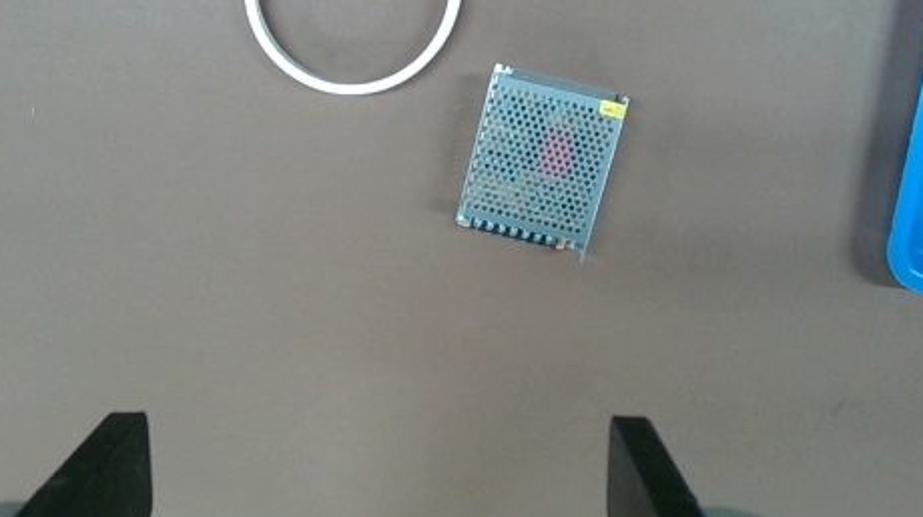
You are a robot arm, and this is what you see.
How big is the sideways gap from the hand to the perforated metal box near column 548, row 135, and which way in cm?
9.9 centimetres to the right
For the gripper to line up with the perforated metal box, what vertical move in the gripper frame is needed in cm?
4.8 centimetres up
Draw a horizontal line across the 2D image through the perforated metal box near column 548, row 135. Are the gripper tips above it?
no
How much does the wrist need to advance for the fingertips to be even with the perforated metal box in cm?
42.0 centimetres
